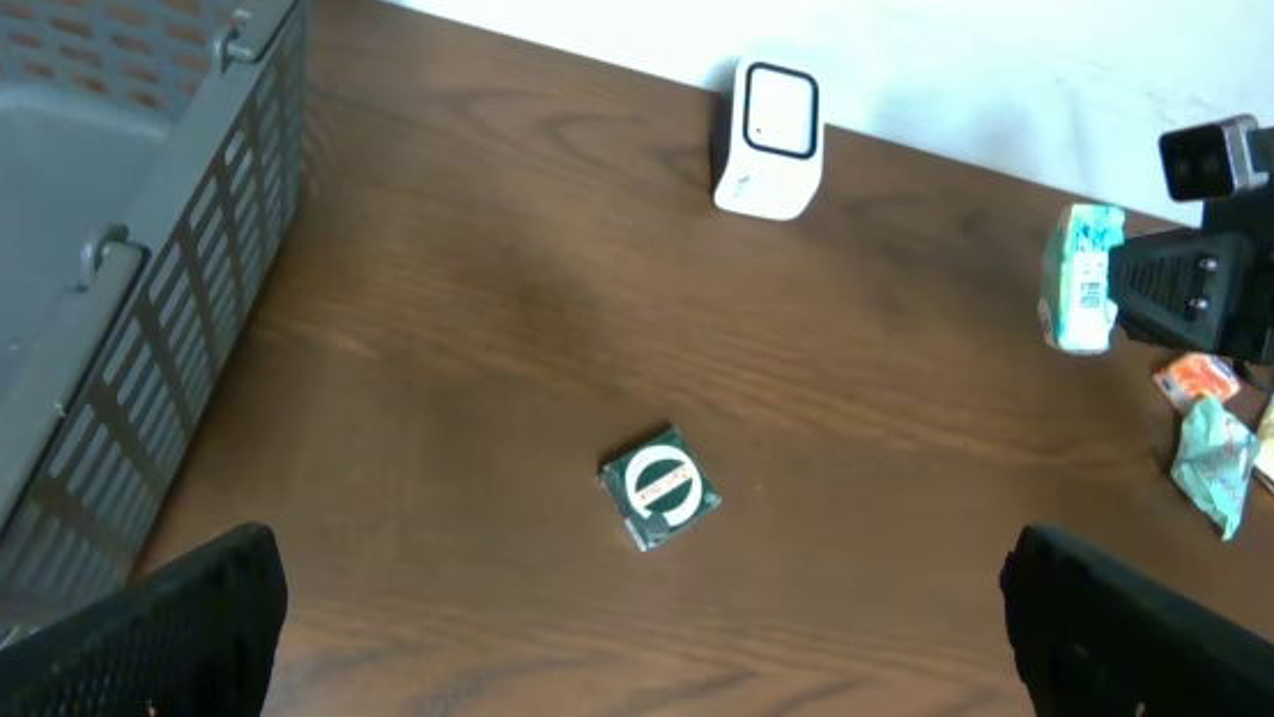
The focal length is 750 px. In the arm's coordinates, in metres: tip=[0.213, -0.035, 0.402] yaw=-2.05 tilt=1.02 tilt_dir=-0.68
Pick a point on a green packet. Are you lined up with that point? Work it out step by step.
Green packet: pixel (1075, 306)
Spot straight below the gripper: (413, 702)
Offset right in the picture ≈ 0.288 m
Offset up in the picture ≈ 0.175 m
Picture right, in the arm's axes = (cos(yaw), sin(yaw)) = (cos(-2.05), sin(-2.05)) = (-0.461, -0.887)
Picture up, in the arm's axes = (-sin(yaw), cos(yaw)) = (0.887, -0.461)
Move = offset right × picture right + offset up × picture up = 0.288 × (-0.461, -0.887) + 0.175 × (0.887, -0.461) = (0.022, -0.336) m
Target = tip + move = (0.213, -0.035) + (0.022, -0.336) = (0.235, -0.371) m
Length of the move = √(0.022² + (-0.336)²) = 0.337 m
Lined up (within 0.02 m)? 0.337 ≥ 0.02, so no
